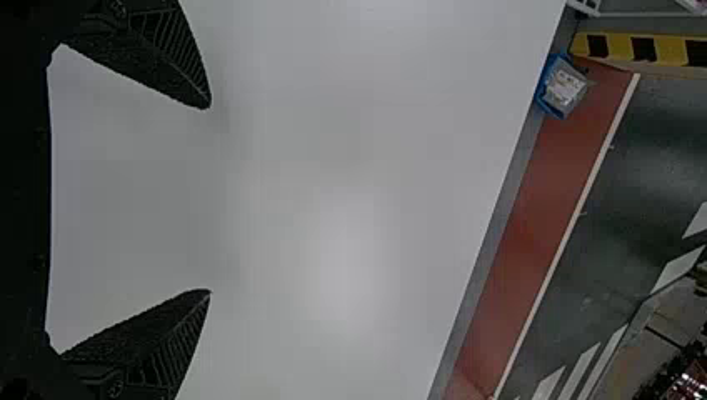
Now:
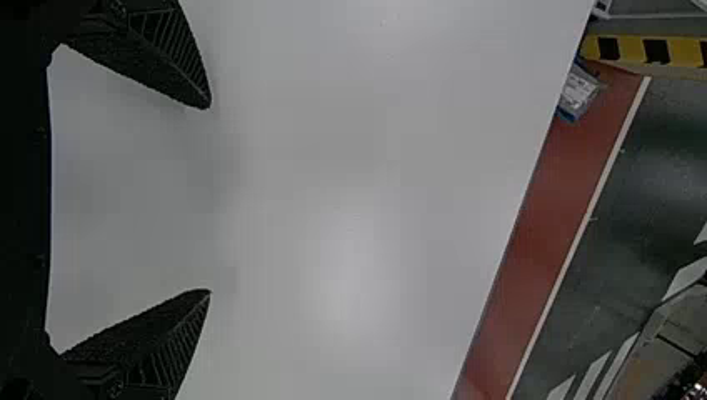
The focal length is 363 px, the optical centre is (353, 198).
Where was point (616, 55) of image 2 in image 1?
[604, 53]
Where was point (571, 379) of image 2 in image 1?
[561, 369]
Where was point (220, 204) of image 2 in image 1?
[210, 205]
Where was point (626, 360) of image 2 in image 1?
[615, 352]
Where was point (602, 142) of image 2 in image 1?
[592, 138]
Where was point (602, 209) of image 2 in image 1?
[592, 203]
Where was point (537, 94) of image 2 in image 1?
[510, 100]
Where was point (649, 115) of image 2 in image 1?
[638, 111]
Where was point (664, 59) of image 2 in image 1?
[651, 57]
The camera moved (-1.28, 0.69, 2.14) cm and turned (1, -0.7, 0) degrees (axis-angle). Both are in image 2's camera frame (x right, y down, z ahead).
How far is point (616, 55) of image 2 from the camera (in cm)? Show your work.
Same point in image 1: (604, 53)
Lens distortion: small
Without the rotation = (604, 53) rotated by (-1, 0.7, 0) degrees = (609, 59)
Shift in x = 609 - 616 = -7 px, too small to triangulate
Depth by eye ≈ 164.2 cm
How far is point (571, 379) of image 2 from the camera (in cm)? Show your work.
Same point in image 1: (561, 369)
Lens distortion: small
Without the rotation = (561, 369) rotated by (-1, 0.7, 0) degrees = (569, 378)
Shift in x = 569 - 571 = -2 px, too small to triangulate
Depth by eye ≈ 415.9 cm
